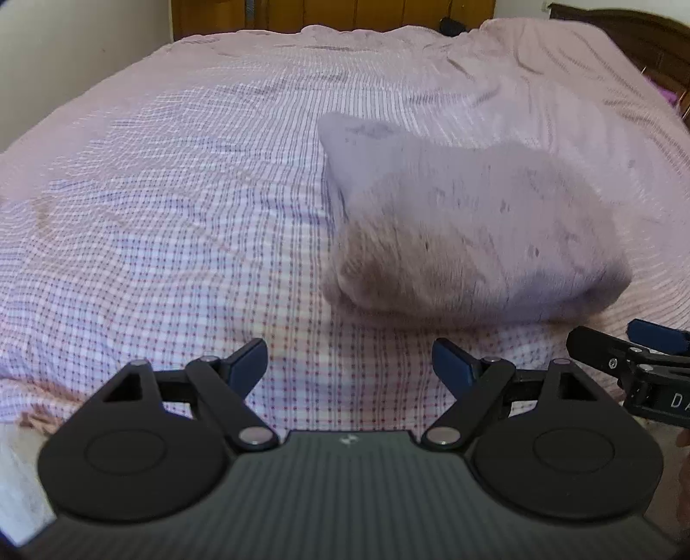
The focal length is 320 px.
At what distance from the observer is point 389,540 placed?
36mm

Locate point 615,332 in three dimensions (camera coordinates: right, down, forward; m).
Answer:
(0.224, 0.055, 0.200)

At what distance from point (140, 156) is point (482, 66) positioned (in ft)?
3.058

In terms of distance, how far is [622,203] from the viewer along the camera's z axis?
36.5 centimetres

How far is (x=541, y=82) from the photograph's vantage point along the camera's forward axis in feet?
2.206

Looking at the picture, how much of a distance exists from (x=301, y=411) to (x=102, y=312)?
145 mm

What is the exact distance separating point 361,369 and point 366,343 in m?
0.014

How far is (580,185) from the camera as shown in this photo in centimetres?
18.1

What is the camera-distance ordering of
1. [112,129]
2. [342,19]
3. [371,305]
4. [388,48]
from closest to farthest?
1. [371,305]
2. [112,129]
3. [388,48]
4. [342,19]

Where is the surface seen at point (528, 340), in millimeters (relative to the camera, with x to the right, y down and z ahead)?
(109, 44, 173)

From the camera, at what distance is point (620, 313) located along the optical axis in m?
0.207

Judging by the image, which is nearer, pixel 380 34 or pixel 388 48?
pixel 388 48

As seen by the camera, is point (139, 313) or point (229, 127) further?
point (229, 127)

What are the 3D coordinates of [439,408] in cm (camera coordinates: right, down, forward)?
(4.9, 7.9, 16.4)

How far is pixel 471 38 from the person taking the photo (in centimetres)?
116.9

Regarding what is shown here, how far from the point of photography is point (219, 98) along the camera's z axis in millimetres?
440

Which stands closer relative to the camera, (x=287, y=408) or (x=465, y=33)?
(x=287, y=408)

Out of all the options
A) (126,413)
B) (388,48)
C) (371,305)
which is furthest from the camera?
(388,48)

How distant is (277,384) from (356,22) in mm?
3014

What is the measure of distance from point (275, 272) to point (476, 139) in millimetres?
358

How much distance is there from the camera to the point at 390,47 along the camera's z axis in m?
0.993

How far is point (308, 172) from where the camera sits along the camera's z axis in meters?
0.304

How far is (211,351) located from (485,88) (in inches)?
31.33
